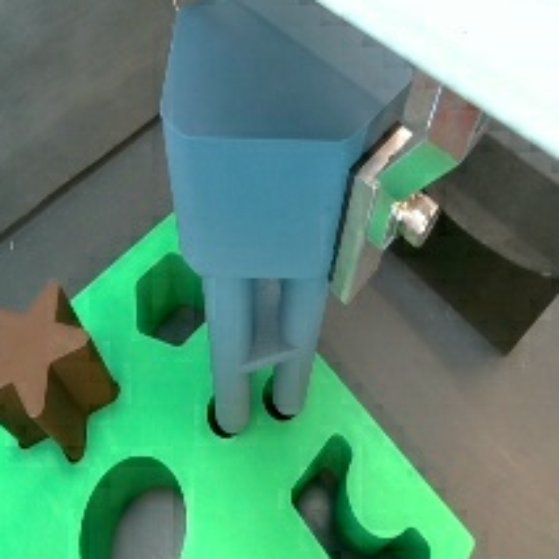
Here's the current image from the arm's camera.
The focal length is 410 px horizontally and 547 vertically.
Q1. State how much farther from the camera the point at (444, 457) is than the point at (187, 555). Round it.
A1. 8 cm

Q2. Is the point at (539, 536) nearer than 60 cm to the camera or not? Write 1 for yes and 0 for no.
A2. 1

Q3. What's the camera depth reading for the point at (326, 434)? Round it.
A3. 22 cm

Q4. How far away does the point at (397, 434) sit from the point where this was shot? Round it.
A4. 28 cm

Q5. Which is further into the scene, the point at (192, 22) or the point at (11, 253)?
A5. the point at (11, 253)

Q6. Estimate the distance that separates the point at (192, 22) and the point at (444, 457). Round it.
A6. 24 cm

Q7. How distant is the point at (326, 434) from the point at (187, 555)? Round it.
A7. 8 cm

